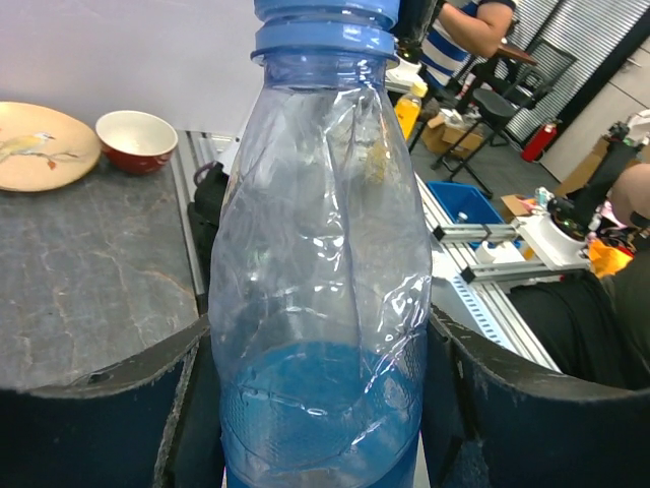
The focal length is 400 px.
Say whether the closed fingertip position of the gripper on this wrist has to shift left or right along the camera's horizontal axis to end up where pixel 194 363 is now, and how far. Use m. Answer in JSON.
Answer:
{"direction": "left", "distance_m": 0.028}

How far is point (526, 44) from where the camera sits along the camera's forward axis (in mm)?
3668

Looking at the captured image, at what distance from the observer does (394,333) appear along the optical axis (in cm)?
9.4

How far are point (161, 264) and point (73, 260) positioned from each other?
0.104m

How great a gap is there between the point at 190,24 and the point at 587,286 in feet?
3.243

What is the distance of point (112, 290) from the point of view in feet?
1.615

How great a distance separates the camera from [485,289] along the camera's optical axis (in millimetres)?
796

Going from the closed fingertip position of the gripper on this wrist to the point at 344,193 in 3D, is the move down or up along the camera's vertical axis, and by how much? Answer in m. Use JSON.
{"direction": "up", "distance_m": 0.030}

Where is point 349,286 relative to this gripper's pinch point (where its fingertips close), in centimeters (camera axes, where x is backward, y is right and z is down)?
(6.1, 0.6, -1.0)

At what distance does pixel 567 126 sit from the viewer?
11.992 feet

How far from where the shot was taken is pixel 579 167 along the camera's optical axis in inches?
119.55

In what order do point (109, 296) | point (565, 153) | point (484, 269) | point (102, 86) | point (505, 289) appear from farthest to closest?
point (565, 153) > point (505, 289) > point (484, 269) > point (102, 86) > point (109, 296)

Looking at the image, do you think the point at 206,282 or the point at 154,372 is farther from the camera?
the point at 206,282

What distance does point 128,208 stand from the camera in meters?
0.588

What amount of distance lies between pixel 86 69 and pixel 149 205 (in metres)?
0.244

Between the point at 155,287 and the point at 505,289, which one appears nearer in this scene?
the point at 155,287

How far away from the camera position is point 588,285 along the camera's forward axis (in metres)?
0.931

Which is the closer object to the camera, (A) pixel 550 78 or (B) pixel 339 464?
(B) pixel 339 464

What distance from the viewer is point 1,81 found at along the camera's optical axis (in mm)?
592

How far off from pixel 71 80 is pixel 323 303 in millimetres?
732

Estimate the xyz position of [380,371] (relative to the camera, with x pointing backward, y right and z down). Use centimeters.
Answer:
(-9.1, 1.1, 2.9)

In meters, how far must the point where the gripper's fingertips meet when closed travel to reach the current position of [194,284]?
0.438

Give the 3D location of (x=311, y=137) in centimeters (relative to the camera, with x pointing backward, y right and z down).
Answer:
(-8.6, -0.4, -2.3)

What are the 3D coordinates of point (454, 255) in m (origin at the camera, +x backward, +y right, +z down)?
(-0.829, 0.257, 0.022)

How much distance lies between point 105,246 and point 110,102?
0.294 m

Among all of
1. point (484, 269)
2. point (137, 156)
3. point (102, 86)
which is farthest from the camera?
point (484, 269)

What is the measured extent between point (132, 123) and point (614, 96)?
13.015ft
